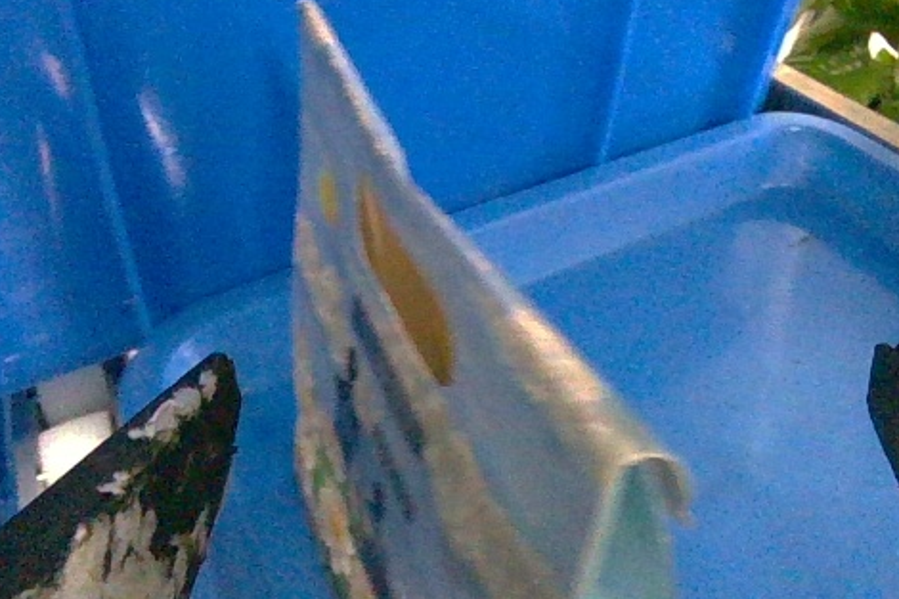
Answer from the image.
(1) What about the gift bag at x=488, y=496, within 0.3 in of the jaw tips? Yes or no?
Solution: no
